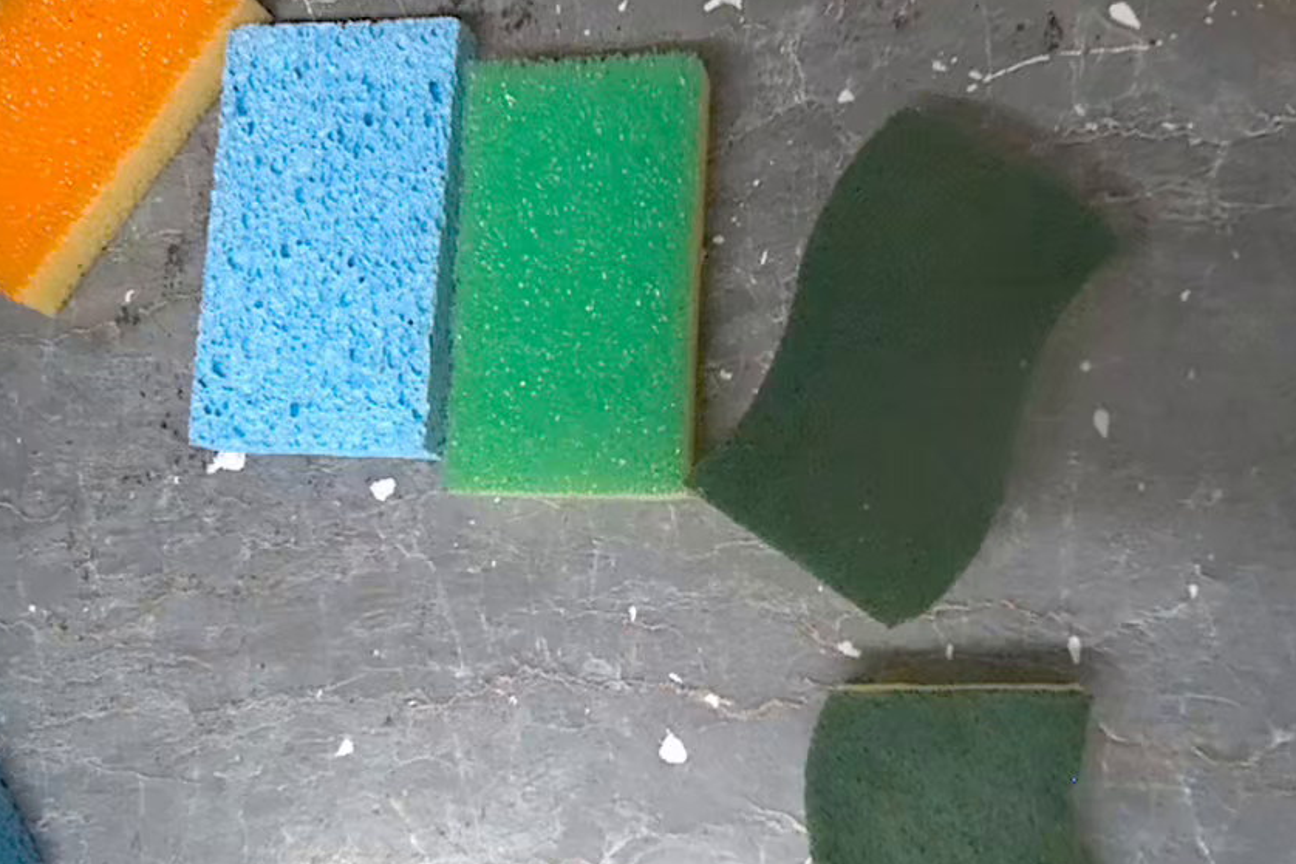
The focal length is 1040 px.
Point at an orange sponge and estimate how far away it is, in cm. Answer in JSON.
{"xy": [34, 135], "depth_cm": 31.9}
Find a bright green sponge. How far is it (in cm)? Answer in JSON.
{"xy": [571, 405], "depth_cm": 28.1}
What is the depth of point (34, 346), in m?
0.334
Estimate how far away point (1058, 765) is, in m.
0.251
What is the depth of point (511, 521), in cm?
30.2
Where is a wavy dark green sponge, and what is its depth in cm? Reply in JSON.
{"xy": [953, 251], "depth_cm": 26.3}
